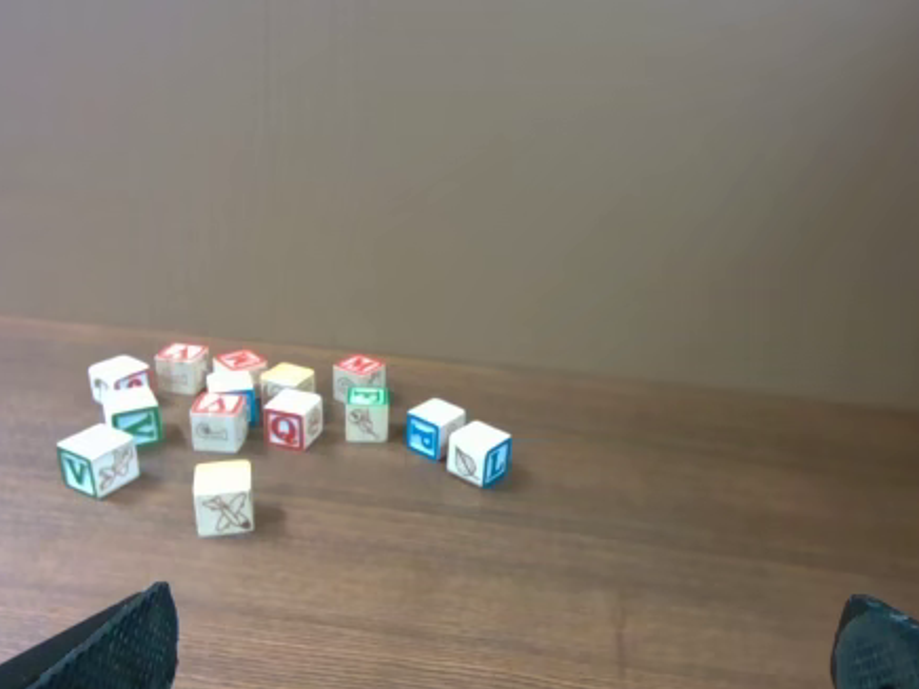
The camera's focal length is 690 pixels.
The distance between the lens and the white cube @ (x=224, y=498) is 37.7 centimetres.
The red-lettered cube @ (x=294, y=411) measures 3.8 centimetres across.
